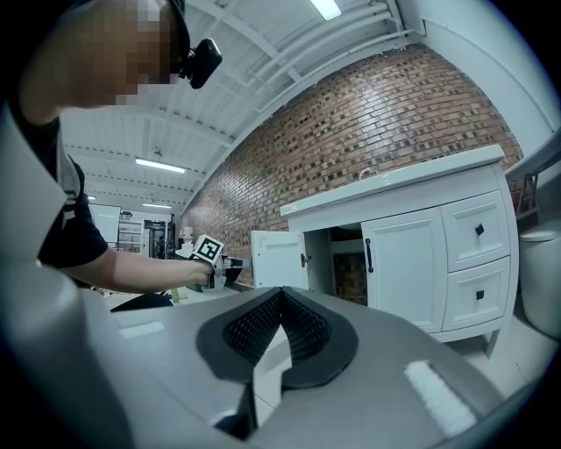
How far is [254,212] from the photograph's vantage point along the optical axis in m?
1.561

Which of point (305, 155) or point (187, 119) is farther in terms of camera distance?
point (187, 119)

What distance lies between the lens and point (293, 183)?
1221 mm

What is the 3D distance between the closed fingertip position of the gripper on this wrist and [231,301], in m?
0.039

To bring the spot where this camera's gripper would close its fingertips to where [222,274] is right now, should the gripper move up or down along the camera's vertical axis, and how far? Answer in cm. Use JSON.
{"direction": "down", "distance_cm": 10.3}

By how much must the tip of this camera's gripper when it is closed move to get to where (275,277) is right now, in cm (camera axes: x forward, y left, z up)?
(36.2, 1.6, -15.0)

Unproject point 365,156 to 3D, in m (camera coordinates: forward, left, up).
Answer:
(0.809, -0.602, 0.478)

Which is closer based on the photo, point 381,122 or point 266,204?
point 381,122

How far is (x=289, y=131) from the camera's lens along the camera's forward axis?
49.51 inches

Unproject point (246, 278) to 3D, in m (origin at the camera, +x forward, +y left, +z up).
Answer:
(1.643, 0.462, -0.738)

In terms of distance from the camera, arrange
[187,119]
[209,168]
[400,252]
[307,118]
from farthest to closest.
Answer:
[209,168], [187,119], [307,118], [400,252]

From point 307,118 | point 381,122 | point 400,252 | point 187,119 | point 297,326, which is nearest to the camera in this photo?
point 297,326

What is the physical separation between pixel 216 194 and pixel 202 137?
99.9 centimetres

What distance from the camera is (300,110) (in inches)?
46.38

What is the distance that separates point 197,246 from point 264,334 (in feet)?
1.179

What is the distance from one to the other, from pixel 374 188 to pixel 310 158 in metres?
0.823

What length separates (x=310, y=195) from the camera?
3.606 ft

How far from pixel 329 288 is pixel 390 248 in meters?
0.581

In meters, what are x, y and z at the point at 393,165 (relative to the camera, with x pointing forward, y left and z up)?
(0.687, -0.738, 0.380)

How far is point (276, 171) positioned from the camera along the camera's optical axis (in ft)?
4.455

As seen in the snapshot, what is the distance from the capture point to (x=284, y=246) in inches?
20.84

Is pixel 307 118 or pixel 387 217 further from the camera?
pixel 307 118

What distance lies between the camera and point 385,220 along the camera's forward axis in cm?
40.8

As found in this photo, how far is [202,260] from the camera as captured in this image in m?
0.349

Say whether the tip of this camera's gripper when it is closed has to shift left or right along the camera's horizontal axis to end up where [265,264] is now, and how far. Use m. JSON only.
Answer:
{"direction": "left", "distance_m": 0.050}

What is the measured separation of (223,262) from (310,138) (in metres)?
1.232

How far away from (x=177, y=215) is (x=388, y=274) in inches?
190.10
